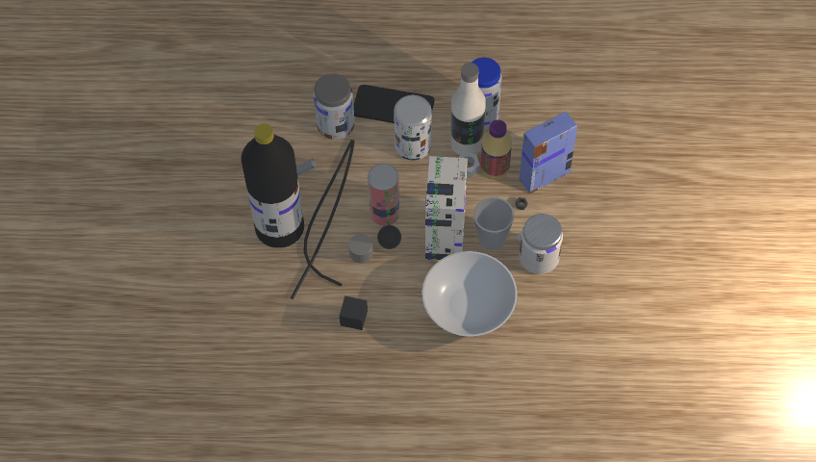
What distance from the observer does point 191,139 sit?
284.4 centimetres

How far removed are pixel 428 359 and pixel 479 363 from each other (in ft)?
0.284

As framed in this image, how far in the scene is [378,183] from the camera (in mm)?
2638

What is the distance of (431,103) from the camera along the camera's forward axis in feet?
9.404

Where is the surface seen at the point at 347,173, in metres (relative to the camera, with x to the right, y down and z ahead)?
(-0.109, -0.104, 2.804)

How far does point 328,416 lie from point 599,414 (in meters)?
0.449

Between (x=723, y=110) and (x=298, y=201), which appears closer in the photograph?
(x=298, y=201)

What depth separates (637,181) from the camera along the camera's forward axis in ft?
9.152

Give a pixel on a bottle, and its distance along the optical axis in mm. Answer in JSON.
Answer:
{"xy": [468, 113], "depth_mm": 2696}

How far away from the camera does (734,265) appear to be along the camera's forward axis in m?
2.705

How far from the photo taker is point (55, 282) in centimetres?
270.3

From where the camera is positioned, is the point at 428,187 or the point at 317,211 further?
the point at 317,211

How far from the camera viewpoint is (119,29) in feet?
9.733

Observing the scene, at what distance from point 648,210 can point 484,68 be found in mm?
385

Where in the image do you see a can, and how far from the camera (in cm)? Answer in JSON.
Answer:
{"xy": [384, 193], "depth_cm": 264.8}

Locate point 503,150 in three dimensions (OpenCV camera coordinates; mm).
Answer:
(168, -141, 2712)

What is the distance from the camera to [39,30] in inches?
116.84

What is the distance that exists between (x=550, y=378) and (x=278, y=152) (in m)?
0.593
